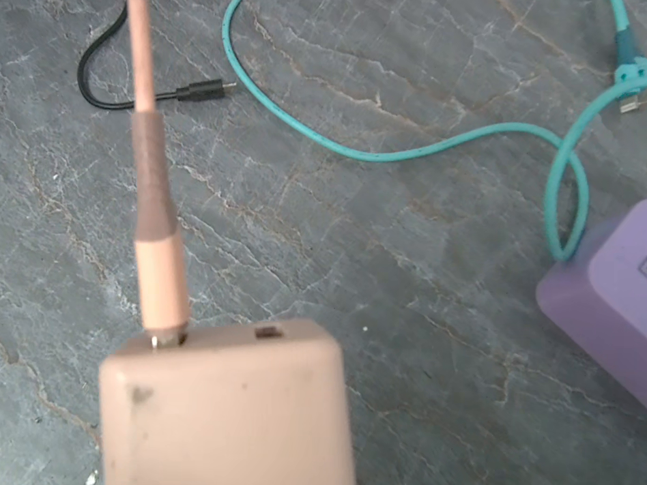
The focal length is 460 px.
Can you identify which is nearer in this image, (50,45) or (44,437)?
(44,437)

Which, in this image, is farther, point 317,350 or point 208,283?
point 208,283

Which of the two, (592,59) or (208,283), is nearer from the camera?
(208,283)

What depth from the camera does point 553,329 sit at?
0.700ft

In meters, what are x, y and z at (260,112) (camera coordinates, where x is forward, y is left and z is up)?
(0.224, 0.033, 0.060)

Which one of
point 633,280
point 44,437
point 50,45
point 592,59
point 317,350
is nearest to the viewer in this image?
point 317,350

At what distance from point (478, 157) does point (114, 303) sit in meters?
0.178

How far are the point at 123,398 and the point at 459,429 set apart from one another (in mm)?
157

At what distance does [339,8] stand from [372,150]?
0.268ft

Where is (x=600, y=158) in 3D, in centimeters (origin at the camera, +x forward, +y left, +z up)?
(24.7, -12.6, 3.7)

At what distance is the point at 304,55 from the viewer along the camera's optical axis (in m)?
0.239

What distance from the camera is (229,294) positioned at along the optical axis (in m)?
0.192

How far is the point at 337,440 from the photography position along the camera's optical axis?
73 mm

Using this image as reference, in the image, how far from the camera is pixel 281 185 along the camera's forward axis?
0.698 ft

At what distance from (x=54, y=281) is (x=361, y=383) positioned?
5.32 inches

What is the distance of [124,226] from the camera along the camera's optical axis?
0.192 m

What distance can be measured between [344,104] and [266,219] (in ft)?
0.229

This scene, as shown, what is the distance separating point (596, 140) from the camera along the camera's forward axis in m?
0.250

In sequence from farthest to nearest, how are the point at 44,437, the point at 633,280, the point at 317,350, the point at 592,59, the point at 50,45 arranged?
the point at 592,59
the point at 50,45
the point at 633,280
the point at 44,437
the point at 317,350

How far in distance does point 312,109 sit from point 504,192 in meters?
0.096

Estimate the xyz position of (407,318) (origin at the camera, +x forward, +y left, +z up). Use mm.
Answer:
(203, -33, -30)

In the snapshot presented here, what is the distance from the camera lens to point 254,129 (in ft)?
0.722

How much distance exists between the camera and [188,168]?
0.207 metres
